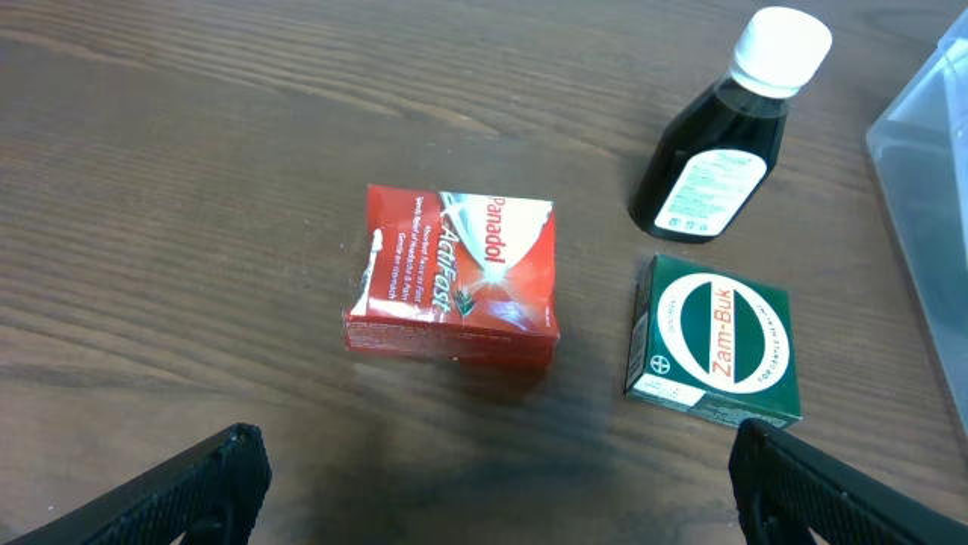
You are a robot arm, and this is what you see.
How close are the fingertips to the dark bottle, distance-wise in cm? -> 17.6
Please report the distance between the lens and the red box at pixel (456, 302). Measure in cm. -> 19.2
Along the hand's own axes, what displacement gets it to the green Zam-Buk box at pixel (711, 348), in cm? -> 9.1 right, 4.2 down, 9.4 forward
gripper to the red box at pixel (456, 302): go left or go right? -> left
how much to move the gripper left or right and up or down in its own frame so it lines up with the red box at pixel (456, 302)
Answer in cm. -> 1.2 left, 2.2 down
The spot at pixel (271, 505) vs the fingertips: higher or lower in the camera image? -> lower
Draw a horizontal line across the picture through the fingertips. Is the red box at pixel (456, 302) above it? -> yes
